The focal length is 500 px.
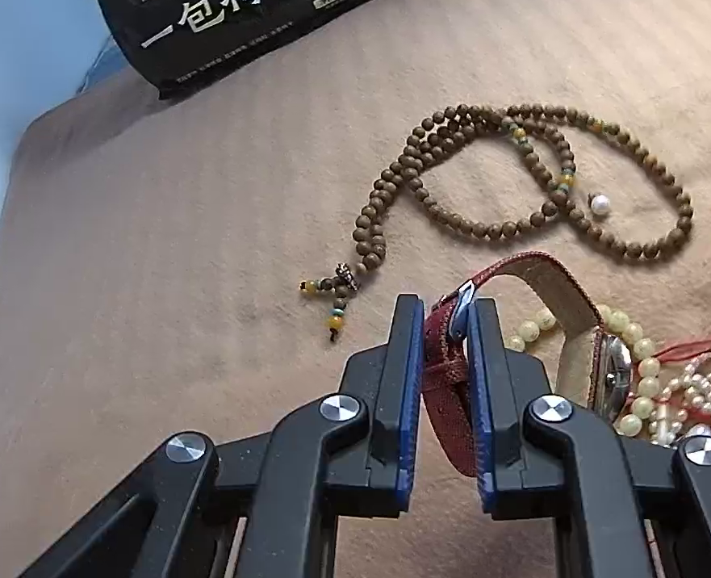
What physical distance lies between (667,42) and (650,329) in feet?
0.583

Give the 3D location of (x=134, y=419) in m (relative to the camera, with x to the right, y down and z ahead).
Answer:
(-0.120, 0.074, 0.245)

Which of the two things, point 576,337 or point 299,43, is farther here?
point 299,43

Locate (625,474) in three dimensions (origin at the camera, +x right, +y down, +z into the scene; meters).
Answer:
(0.039, 0.030, 0.064)

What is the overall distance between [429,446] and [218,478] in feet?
0.393

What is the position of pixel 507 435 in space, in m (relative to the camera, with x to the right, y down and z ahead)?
(0.025, 0.026, 0.080)

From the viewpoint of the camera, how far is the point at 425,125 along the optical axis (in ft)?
0.801

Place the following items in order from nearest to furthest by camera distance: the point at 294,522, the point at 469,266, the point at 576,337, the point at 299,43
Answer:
the point at 294,522, the point at 576,337, the point at 469,266, the point at 299,43

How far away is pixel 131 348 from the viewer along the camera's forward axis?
0.269m

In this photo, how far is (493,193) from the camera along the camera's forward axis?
0.723ft

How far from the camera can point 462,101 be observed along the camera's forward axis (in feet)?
0.841

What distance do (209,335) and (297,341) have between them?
0.054 m

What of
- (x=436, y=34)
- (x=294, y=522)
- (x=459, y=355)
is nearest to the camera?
(x=294, y=522)

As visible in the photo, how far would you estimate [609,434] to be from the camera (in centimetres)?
7.3

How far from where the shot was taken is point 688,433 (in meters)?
0.140

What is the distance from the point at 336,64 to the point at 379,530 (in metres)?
0.289

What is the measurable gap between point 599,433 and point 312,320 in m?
0.167

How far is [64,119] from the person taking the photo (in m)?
0.468

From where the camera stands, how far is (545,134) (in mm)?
217

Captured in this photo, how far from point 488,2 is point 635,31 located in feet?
0.363

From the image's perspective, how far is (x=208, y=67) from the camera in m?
0.368

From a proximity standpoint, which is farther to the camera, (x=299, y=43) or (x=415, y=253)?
(x=299, y=43)
